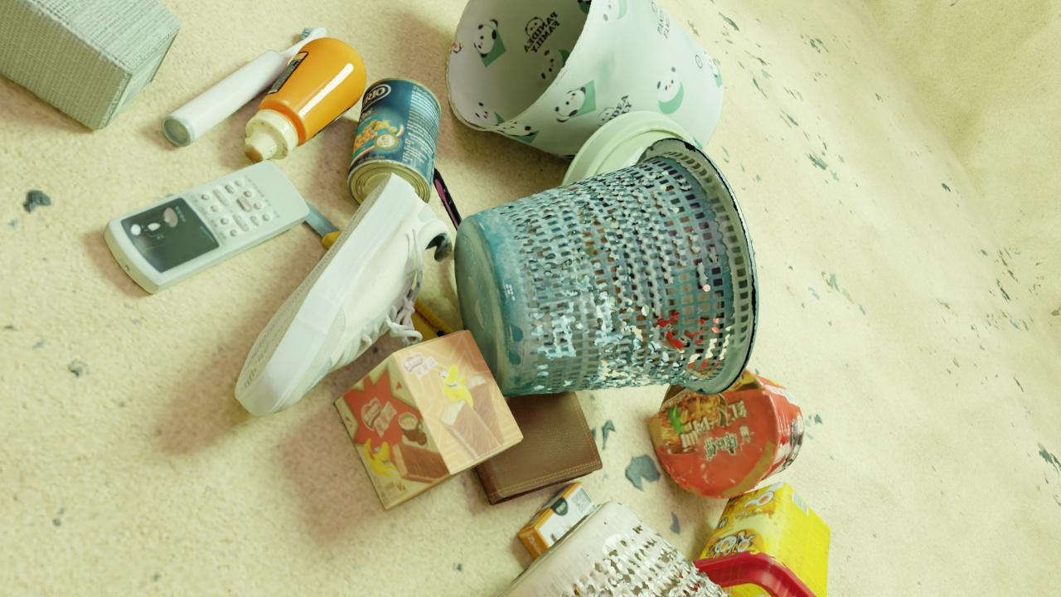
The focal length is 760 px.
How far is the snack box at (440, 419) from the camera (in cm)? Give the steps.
Opposite edges: (356, 450), (494, 378)
Actual span across the view: about 11.6 cm
Span in the image = sqrt((494 - 356)^2 + (450 - 378)^2) = 156 px
Depth = focal length * actual span / span in the image = 760 * 11.6 / 156 = 56.5 cm
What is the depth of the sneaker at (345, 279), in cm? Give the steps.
Opposite edges: (426, 202), (257, 416)
Actual span across the view: about 20.9 cm
Span in the image = sqrt((426 - 257)^2 + (416 - 202)^2) = 273 px
Depth = focal length * actual span / span in the image = 760 * 20.9 / 273 = 58.2 cm
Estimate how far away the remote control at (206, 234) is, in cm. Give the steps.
Opposite edges: (118, 264), (290, 182)
Actual span across the view: about 14.4 cm
Span in the image = sqrt((290 - 118)^2 + (264 - 182)^2) = 191 px
Depth = focal length * actual span / span in the image = 760 * 14.4 / 191 = 57.3 cm
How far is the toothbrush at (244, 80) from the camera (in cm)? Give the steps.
Opposite edges: (165, 137), (326, 29)
Actual span across the view: about 17.0 cm
Span in the image = sqrt((326 - 165)^2 + (137 - 29)^2) = 194 px
Depth = focal length * actual span / span in the image = 760 * 17.0 / 194 = 66.6 cm
